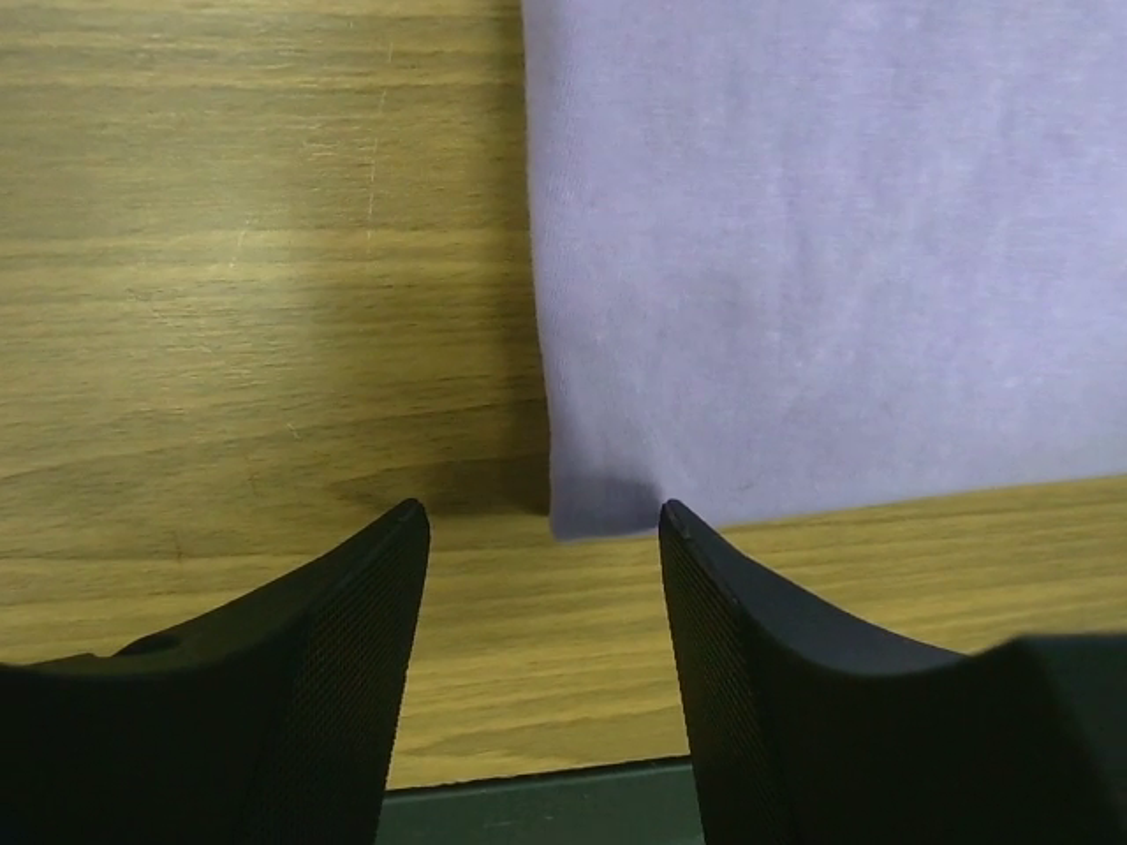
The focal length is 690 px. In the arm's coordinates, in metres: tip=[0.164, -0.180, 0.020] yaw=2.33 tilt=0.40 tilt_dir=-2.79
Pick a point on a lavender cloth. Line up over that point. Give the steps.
Lavender cloth: pixel (832, 220)
Spot straight below the gripper: (532, 488)
Offset right in the image ≈ 0.059 m
Offset up in the image ≈ 0.060 m
Image right, in the arm's axes = (cos(yaw), sin(yaw)) = (cos(2.33), sin(2.33)) = (-0.688, 0.725)
Image up, in the arm's axes = (-sin(yaw), cos(yaw)) = (-0.725, -0.688)
Move = offset right × image right + offset up × image up = 0.059 × (-0.688, 0.725) + 0.060 × (-0.725, -0.688) = (-0.084, 0.001) m
Goal = tip + move = (0.164, -0.180) + (-0.084, 0.001) = (0.080, -0.179) m
Distance to move = √((-0.084)² + 0.001²) = 0.084 m
Already lined up (within 0.02 m)? 0.084 ≥ 0.02, so no
